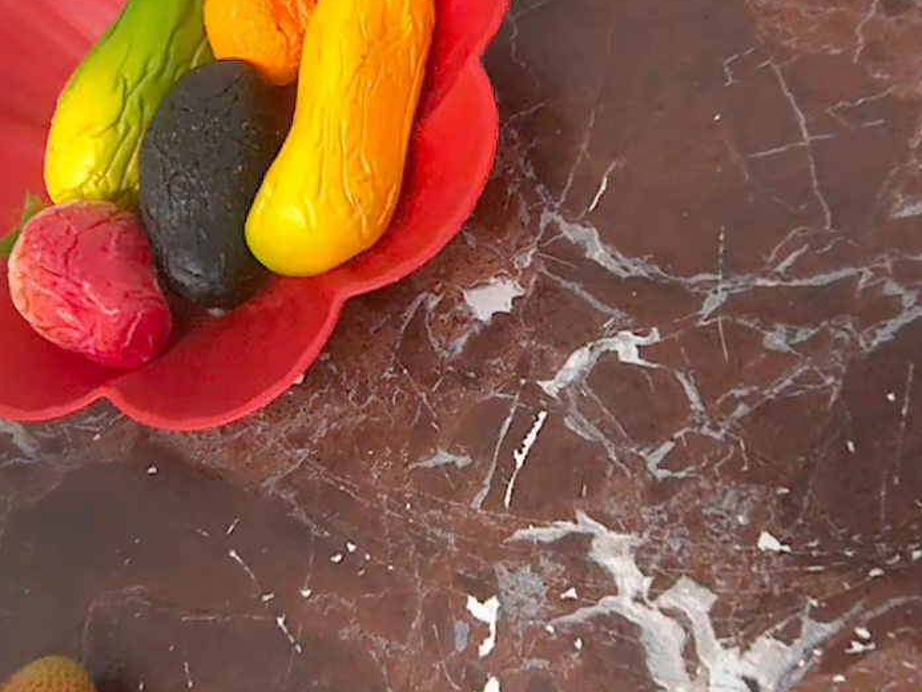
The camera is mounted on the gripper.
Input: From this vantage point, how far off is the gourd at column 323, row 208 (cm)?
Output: 31.2cm.
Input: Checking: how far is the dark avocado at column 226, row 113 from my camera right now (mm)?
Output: 333mm.
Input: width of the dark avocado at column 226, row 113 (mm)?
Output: 44mm.
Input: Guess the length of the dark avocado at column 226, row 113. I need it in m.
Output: 0.088m.
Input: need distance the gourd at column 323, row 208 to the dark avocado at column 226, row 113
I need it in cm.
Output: 5.6cm.
